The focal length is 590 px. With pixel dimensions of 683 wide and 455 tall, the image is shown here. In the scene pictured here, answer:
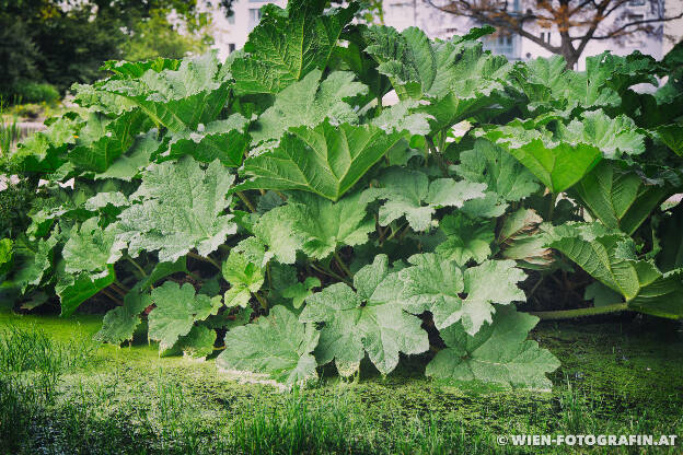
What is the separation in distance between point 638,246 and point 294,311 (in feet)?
4.44

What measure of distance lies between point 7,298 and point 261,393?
67.5 inches

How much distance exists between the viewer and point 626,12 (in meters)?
11.7

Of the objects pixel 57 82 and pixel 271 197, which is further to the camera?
pixel 57 82

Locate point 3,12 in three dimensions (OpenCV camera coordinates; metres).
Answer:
(-7.36, -4.69, 12.86)

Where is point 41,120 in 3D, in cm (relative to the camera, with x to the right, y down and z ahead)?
(-519, -184, 1018)

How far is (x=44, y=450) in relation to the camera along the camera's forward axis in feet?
4.84

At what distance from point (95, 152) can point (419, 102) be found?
1.51m

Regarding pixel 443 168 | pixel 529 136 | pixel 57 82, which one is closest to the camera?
pixel 529 136

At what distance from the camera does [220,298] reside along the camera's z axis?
2188 mm

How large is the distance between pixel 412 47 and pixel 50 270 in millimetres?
1875

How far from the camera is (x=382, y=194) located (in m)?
2.04

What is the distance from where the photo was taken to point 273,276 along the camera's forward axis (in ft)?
7.16

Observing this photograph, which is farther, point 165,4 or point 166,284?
point 165,4

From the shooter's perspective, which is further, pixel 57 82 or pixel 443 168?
pixel 57 82

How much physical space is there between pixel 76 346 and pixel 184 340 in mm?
432

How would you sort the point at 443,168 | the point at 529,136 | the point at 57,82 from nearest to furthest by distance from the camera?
1. the point at 529,136
2. the point at 443,168
3. the point at 57,82

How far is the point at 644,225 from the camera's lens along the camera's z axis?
2412 millimetres

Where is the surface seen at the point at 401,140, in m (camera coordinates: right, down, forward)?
(0.23, -0.34, 2.29)

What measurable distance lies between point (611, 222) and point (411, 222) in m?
0.85

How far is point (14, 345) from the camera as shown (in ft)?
7.31

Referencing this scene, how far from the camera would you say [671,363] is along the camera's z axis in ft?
6.75

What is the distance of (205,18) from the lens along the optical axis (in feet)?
41.3
